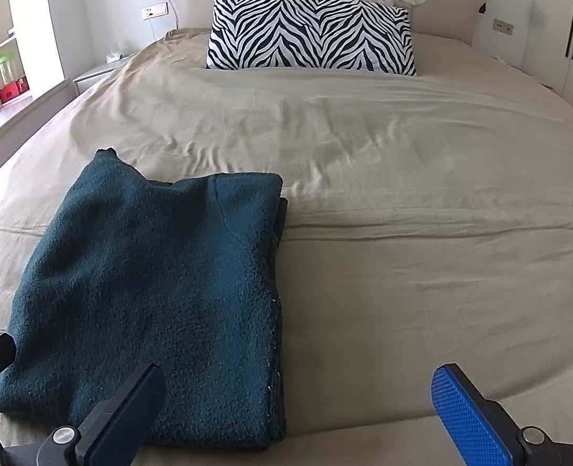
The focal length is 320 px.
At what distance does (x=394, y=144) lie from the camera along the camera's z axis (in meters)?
0.412

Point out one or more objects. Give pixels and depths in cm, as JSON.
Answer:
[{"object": "zebra-striped pillow", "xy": [312, 34], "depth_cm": 76.7}]

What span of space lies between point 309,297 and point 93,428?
17.5 cm

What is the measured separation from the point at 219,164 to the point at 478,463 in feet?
1.227

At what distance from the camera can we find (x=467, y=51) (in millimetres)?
1252

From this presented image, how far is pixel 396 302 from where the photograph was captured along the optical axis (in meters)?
0.218

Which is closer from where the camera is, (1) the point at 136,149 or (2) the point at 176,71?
(1) the point at 136,149

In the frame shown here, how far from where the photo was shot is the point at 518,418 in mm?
140

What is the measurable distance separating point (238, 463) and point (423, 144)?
16.98 inches

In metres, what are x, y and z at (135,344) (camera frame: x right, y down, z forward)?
(-0.096, 0.067, 0.180)

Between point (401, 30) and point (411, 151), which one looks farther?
point (401, 30)

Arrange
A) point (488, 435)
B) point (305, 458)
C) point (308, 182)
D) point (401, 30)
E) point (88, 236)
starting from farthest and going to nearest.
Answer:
point (401, 30) > point (308, 182) > point (88, 236) > point (305, 458) > point (488, 435)

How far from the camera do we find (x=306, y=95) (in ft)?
1.835

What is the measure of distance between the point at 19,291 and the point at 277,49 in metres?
0.818

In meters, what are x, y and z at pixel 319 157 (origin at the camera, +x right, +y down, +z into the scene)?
(0.039, -0.091, 0.382)

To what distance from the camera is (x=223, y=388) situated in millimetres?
153

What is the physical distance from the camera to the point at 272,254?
0.725 ft

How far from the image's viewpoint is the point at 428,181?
34.2 cm
